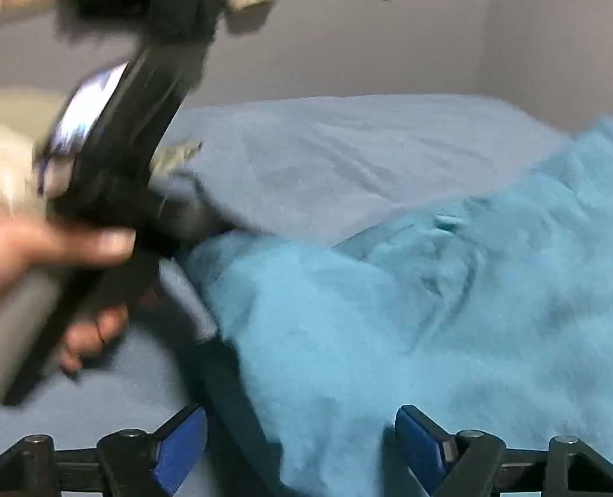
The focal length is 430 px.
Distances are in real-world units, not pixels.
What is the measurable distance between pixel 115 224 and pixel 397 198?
38.6 centimetres

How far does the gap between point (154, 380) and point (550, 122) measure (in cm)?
233.5

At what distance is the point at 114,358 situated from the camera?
0.986ft

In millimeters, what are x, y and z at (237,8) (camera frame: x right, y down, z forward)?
(-264, -951, 1499)

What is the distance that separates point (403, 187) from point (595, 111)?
185.5 cm

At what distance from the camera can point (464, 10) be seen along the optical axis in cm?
196.8

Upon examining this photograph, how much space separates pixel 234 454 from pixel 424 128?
740mm

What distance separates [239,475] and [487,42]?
8.591 feet

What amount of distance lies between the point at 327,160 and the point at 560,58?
1.974 metres

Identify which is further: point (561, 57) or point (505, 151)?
point (561, 57)

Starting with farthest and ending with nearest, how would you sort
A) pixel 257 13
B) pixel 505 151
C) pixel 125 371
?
1. pixel 257 13
2. pixel 505 151
3. pixel 125 371

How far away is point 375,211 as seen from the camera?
1.666ft

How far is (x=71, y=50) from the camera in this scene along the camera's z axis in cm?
132.7

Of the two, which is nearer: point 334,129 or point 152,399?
point 152,399

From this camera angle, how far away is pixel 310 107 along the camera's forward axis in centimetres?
87.0

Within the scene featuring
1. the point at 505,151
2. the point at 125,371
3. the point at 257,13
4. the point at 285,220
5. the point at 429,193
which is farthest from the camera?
the point at 257,13

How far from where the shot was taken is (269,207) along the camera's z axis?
1.519 feet

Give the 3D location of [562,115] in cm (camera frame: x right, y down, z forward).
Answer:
(132.0, -73.6, 190.2)

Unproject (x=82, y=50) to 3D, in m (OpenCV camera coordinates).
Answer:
(-0.827, -0.773, 1.350)

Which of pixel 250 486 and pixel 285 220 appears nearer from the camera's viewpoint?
pixel 250 486

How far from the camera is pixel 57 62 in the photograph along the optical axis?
1.324 m

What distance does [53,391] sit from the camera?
0.878 feet

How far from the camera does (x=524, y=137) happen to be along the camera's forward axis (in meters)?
0.860
